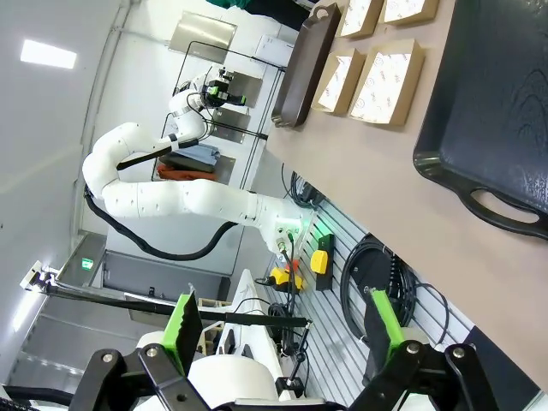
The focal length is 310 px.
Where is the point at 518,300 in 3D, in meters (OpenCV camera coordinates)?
(0.214, 0.078, 0.210)

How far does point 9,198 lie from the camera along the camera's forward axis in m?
1.958

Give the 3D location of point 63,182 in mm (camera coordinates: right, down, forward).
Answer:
(-2694, -380, 3250)

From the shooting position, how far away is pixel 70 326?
8.703 ft

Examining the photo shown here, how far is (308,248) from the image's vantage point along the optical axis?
0.930 metres

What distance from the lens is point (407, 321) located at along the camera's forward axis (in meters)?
0.510

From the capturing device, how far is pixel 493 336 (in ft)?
0.736

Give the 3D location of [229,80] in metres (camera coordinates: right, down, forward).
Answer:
(-0.163, -0.450, 0.979)

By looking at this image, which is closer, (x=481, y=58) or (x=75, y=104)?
(x=481, y=58)

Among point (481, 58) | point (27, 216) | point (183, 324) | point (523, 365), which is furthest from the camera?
point (27, 216)

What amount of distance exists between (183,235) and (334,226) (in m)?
3.992

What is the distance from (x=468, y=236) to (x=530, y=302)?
10.3cm

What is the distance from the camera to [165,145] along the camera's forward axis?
3.367 ft

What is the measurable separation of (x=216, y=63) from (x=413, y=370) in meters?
4.504

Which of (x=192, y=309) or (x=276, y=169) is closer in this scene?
(x=192, y=309)

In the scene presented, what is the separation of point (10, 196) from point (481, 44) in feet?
10.089

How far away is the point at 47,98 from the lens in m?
2.253

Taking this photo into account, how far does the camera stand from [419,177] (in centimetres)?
37.3

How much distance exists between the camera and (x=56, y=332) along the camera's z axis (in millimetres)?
2471

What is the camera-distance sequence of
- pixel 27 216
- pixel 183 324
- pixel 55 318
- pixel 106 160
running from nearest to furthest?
pixel 183 324 < pixel 106 160 < pixel 27 216 < pixel 55 318

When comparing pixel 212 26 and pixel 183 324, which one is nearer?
pixel 183 324

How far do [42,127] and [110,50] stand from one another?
1.747m

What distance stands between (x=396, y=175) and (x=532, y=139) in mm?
213
